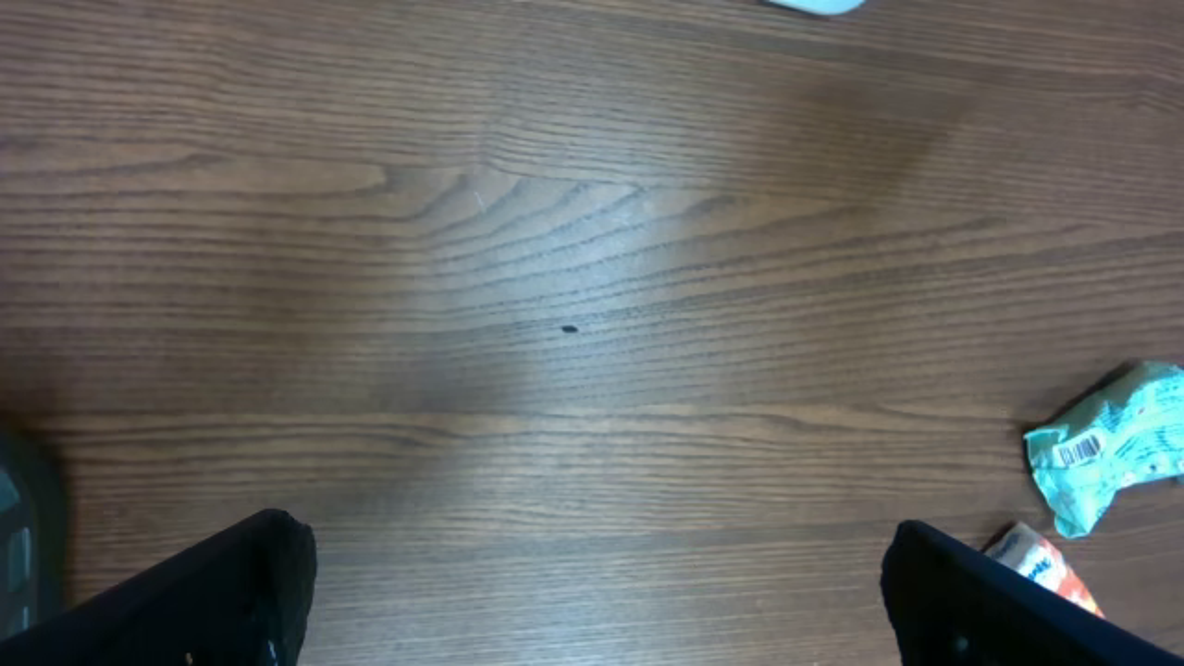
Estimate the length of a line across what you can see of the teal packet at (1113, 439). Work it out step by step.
Real span ≈ 6.2 cm
Endpoints: (1088, 397), (1139, 481)
Span in the image = √((1139 - 1088)² + (481 - 397)²) = 98 px
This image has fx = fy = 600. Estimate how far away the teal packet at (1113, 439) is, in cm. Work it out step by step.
Depth = focal length × real span / span in the image = 600 × 6.2 / 98 = 38.0 cm
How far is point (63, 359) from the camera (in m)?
0.27
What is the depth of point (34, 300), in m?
0.27
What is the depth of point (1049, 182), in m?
0.39
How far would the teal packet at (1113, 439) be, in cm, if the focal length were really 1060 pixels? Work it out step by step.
Depth = focal length × real span / span in the image = 1060 × 6.2 / 98 = 67.1 cm
